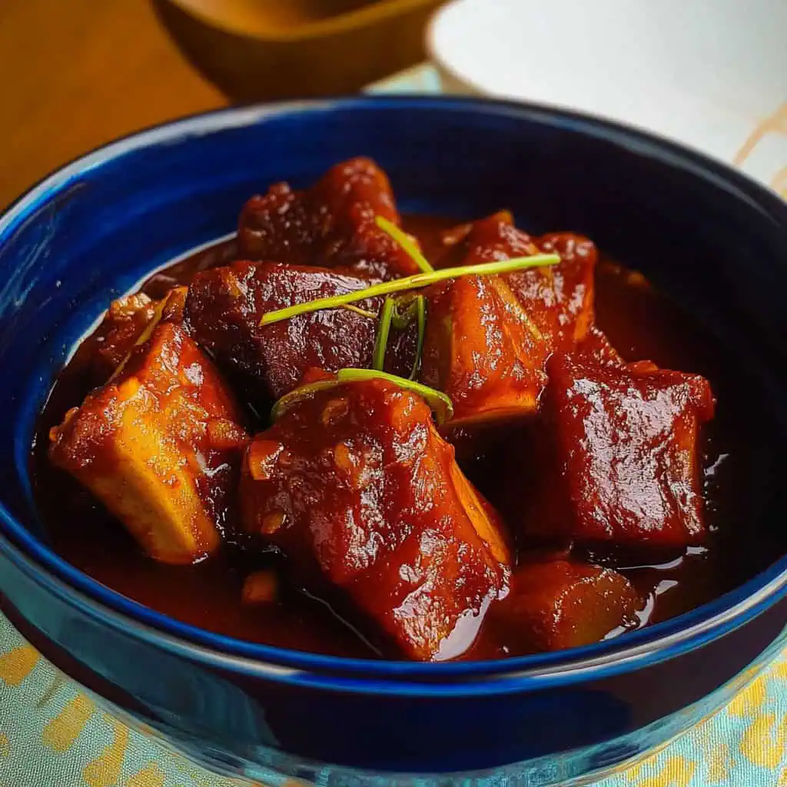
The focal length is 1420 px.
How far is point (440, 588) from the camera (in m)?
0.264
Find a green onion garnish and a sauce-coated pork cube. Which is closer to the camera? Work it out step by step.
Green onion garnish: pixel (411, 285), depth ≈ 29.2 cm
Sauce-coated pork cube: pixel (378, 515), depth ≈ 26.3 cm
Compare the depths: 26.3 < 29.2
Closer: sauce-coated pork cube
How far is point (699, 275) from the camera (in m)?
0.353
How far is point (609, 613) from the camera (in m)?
0.270
